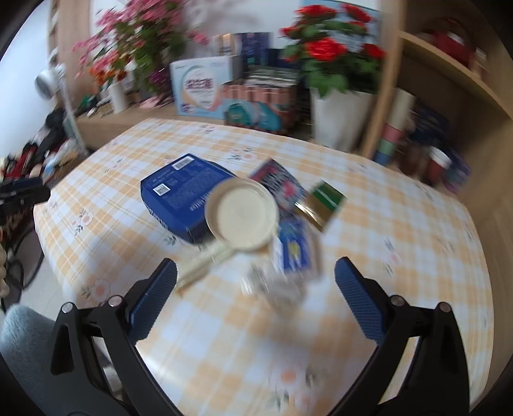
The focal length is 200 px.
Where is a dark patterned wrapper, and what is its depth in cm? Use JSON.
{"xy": [277, 180], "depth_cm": 31.4}
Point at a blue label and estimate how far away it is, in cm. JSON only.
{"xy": [293, 252], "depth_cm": 22.0}
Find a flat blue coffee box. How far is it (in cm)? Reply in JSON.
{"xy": [182, 195], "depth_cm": 28.0}
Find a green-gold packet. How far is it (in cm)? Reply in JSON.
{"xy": [322, 204], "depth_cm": 31.0}
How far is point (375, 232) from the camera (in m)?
0.287
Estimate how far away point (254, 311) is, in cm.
20.6
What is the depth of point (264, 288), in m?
0.225
